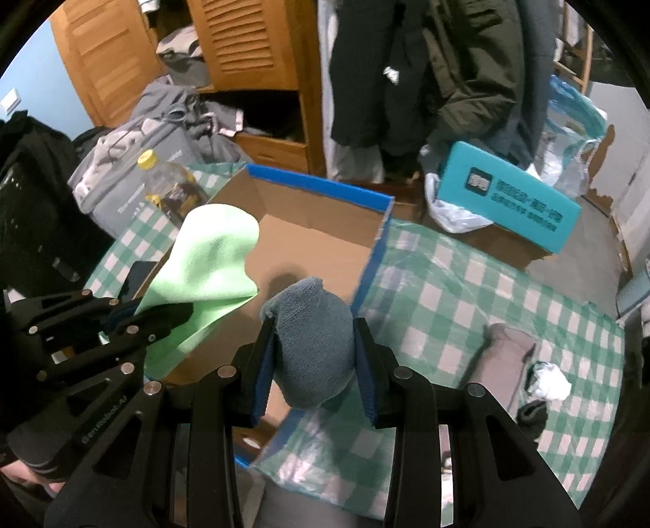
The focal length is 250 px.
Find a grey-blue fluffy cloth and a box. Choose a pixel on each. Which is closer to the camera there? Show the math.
Grey-blue fluffy cloth: pixel (315, 364), depth ≈ 10.4 cm
Box: pixel (479, 182), depth ≈ 40.2 cm
Comparison: 10.4 < 40.2
Answer: grey-blue fluffy cloth
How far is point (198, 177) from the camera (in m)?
0.510
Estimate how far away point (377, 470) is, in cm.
20.8
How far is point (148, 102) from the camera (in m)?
0.601
